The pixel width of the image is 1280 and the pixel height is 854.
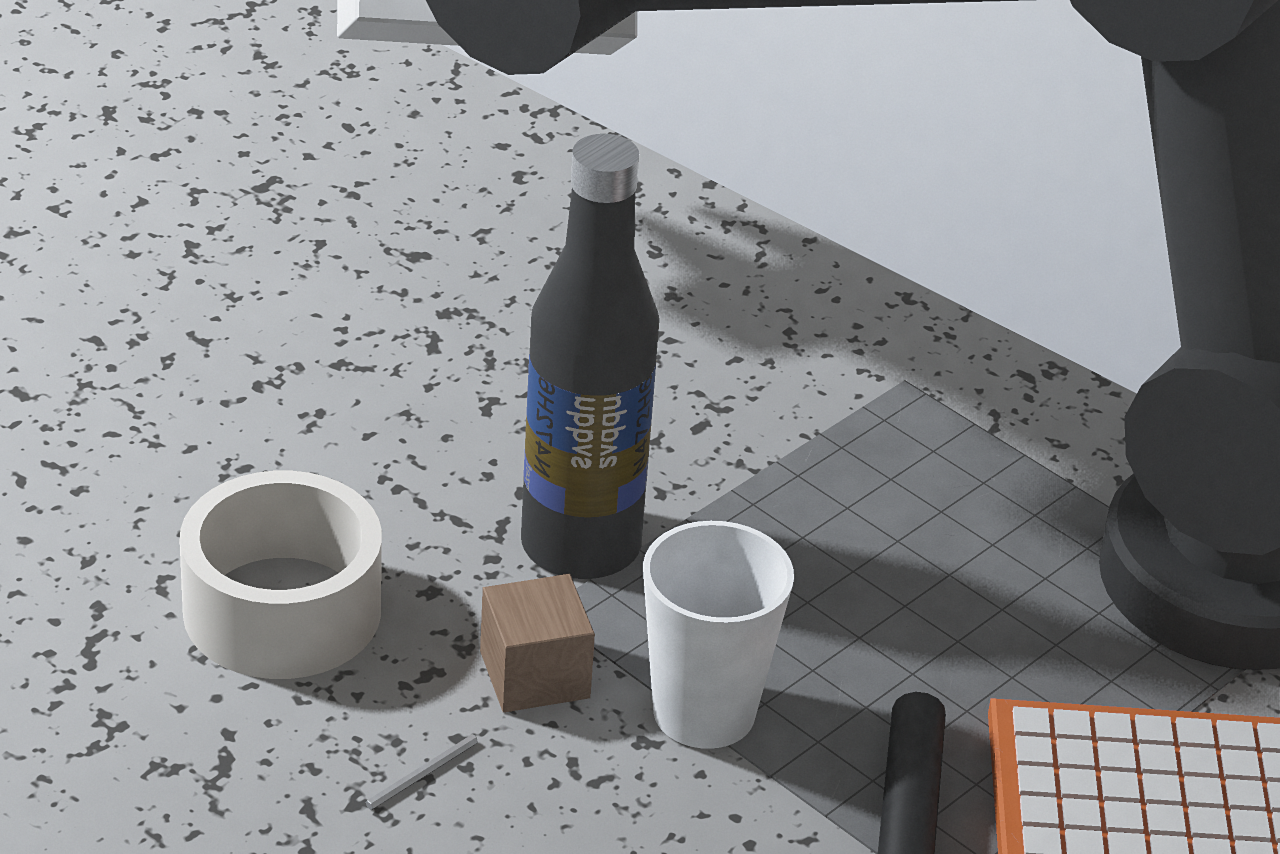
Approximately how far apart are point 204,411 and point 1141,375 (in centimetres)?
65.1

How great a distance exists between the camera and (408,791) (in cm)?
142.1

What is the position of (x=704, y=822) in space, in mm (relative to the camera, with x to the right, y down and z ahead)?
(29, 178, 1417)

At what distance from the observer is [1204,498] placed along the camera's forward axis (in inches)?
57.93

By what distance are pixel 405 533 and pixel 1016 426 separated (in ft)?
1.087

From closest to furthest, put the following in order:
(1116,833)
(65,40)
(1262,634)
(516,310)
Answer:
(1116,833) < (1262,634) < (516,310) < (65,40)

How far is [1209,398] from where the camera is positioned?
4.723 ft

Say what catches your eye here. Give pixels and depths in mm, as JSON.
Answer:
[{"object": "cube", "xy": [536, 642], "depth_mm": 1440}]

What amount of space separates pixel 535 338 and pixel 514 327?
0.743 feet

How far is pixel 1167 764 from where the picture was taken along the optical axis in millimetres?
1437

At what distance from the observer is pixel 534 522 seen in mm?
1528

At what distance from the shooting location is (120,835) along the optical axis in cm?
139.0

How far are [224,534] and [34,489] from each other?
11.8 cm

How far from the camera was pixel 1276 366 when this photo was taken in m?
1.434

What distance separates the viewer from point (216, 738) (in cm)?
144.0

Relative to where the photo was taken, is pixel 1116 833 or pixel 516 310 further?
pixel 516 310

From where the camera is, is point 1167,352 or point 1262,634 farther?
point 1167,352

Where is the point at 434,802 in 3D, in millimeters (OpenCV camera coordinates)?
(-92, 169, 1417)
